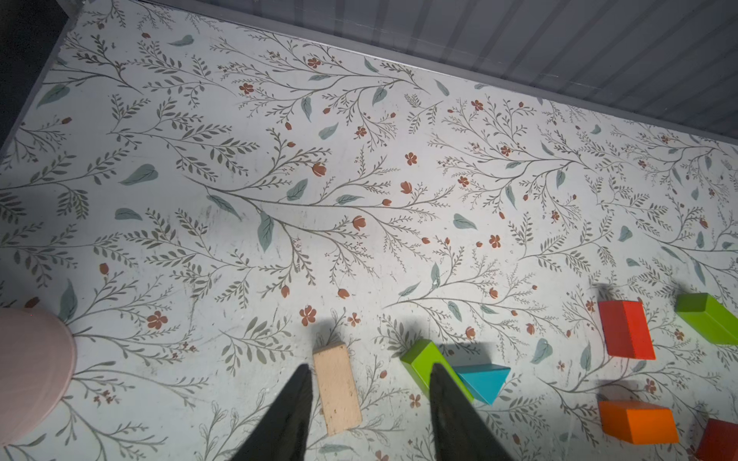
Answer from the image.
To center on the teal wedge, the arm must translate right.
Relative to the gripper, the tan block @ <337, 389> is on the left.
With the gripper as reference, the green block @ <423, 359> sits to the right.
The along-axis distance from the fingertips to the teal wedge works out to 3.6 in.
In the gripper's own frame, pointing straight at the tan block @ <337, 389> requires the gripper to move down.
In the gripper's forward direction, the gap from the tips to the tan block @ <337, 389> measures 2.8 in.
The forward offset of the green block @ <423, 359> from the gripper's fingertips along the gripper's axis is 3.7 in.
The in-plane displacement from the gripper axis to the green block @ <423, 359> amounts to 1.9 in to the right and 4.4 in down.
